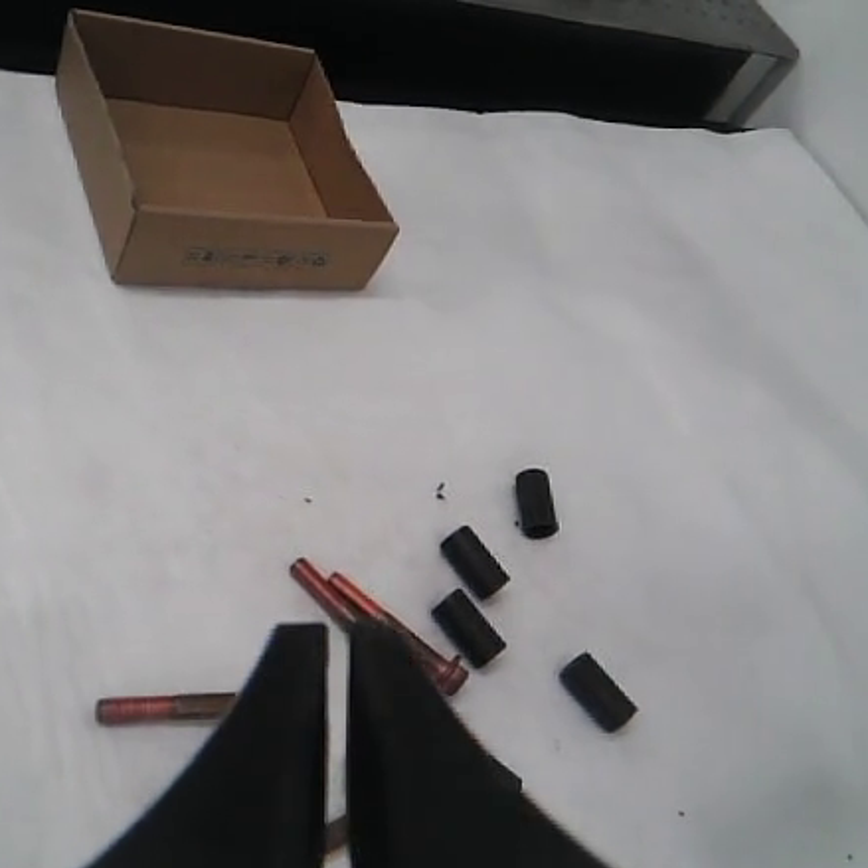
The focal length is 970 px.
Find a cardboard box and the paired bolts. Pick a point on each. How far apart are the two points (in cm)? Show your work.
Cardboard box: at (222, 167), depth ≈ 56.1 cm
Paired bolts: at (350, 590), depth ≈ 42.4 cm
Difference in the image plane ≈ 23.2 cm
Depth difference = 56.1 − 42.4 = 13.7 cm
Distance = √(difference in the image plane² + depth difference²) = √(23.2² + 13.7²) = 26.9 cm
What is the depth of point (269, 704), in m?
0.094
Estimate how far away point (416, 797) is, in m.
0.079
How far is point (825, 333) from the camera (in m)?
0.723
